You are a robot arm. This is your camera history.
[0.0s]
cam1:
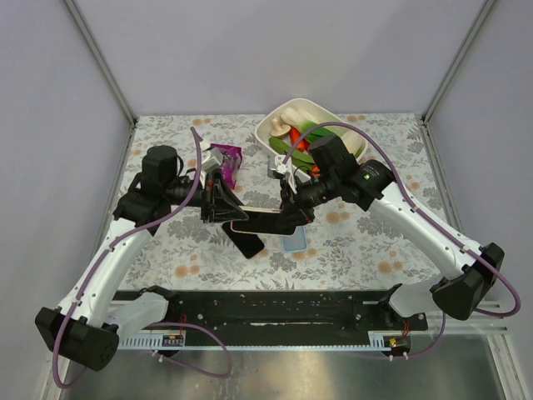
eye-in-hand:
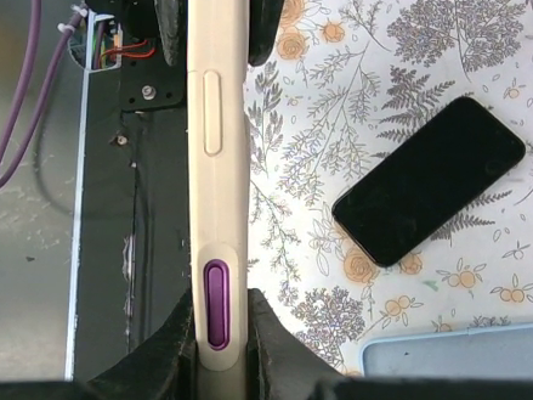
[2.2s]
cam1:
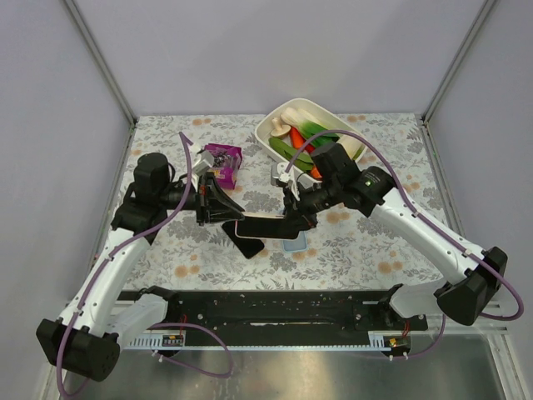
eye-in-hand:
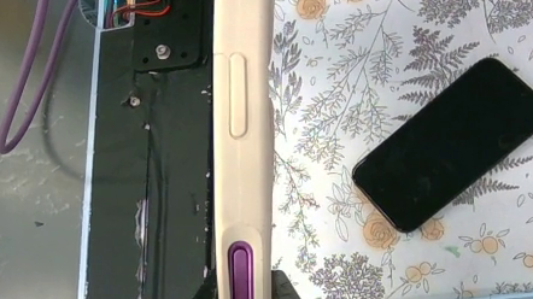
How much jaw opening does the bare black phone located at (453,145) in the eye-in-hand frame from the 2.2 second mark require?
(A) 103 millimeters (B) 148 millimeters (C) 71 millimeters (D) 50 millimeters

(C) 71 millimeters

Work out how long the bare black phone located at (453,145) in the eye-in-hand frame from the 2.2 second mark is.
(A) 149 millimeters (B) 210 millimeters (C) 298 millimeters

(A) 149 millimeters

